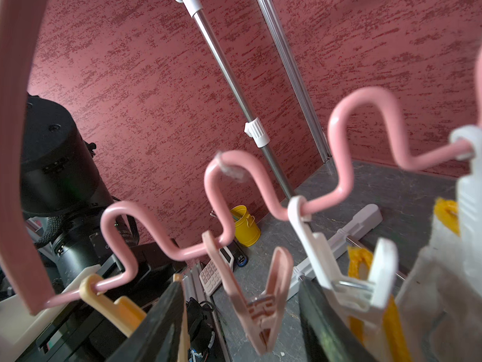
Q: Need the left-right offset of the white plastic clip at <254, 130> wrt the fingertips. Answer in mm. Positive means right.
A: 24
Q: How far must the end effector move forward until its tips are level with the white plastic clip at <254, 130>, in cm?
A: 32.3
